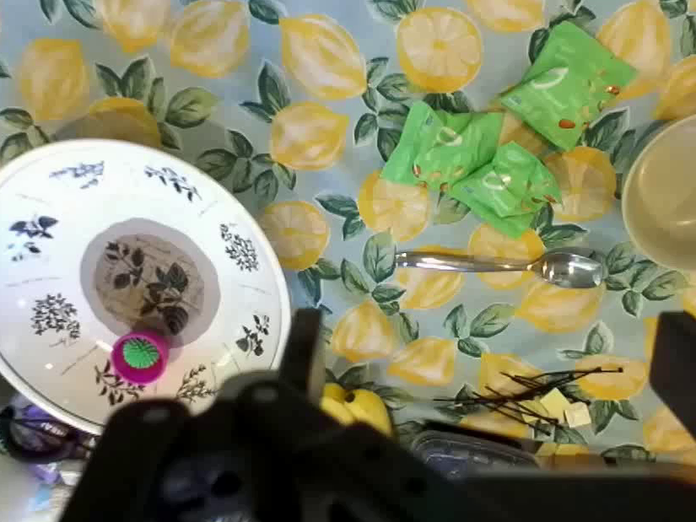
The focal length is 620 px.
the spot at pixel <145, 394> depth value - 0.712 meters
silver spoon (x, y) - <482, 263>
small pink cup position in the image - <138, 357>
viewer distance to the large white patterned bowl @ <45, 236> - 0.653 meters
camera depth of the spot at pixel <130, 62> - 0.598 meters
